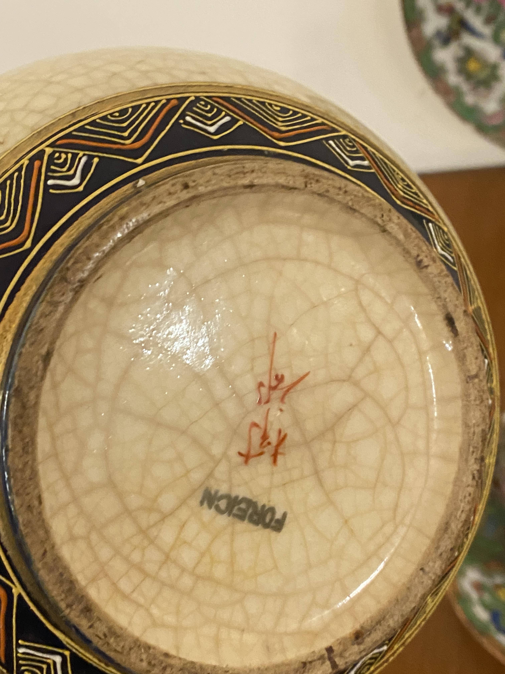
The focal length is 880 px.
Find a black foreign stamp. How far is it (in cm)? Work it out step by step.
Pixel: (243, 509)
Edge pixels: (201, 495), (283, 523)
Size in the image = sqrt((283 - 201)^2 + (523 - 495)^2) = 87 px
Actual size: about 1.4 cm
Depth = focal length * actual size / size in the image = 880 * 1.4 / 87 = 14.2 cm
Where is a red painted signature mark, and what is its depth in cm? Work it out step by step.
Pixel: (265, 424)
Edge pixels: (246, 464), (276, 332)
Size in the image = sqrt((276 - 246)^2 + (464 - 332)^2) = 135 px
Actual size: about 2.2 cm
Depth = focal length * actual size / size in the image = 880 * 2.2 / 135 = 14.3 cm
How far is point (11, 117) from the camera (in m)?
0.136
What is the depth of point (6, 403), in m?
0.121
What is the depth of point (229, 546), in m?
0.141
